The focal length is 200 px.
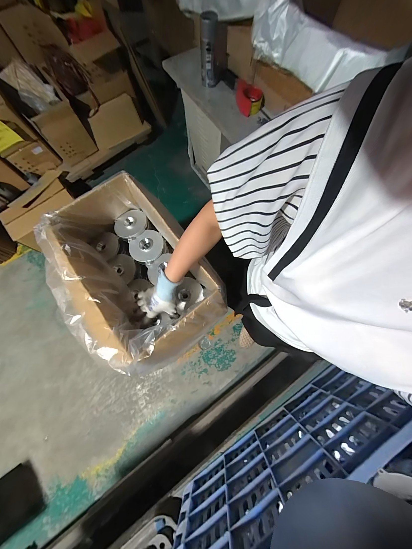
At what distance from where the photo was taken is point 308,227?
18.6cm

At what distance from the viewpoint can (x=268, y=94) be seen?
76.2cm

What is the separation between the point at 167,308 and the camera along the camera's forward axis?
0.491m

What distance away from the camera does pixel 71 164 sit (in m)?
1.463

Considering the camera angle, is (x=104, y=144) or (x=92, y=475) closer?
(x=92, y=475)

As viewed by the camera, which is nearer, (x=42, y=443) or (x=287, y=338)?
(x=287, y=338)

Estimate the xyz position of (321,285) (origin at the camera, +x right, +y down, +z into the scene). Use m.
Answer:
(0.130, 0.013, 0.224)

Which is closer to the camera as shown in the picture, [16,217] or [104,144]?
[16,217]

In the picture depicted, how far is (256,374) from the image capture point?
1.016m

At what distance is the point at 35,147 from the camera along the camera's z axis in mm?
1313

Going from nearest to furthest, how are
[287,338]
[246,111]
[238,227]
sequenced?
1. [238,227]
2. [287,338]
3. [246,111]

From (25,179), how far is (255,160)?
190.6 cm

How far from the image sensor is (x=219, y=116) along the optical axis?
808 mm

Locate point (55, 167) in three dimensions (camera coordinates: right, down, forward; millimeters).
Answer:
(-1118, -796, 1475)

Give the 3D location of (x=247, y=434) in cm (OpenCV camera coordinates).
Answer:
(11.2, 42.9, 53.2)

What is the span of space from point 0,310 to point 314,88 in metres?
2.043

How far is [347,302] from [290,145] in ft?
0.560

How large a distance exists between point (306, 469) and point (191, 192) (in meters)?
1.687

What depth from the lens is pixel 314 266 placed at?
21.9 cm

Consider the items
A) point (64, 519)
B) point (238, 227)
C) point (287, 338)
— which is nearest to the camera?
point (238, 227)

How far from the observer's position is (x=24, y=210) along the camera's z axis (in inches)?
50.80

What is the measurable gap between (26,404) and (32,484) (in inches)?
15.46

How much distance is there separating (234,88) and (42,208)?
1.339 m
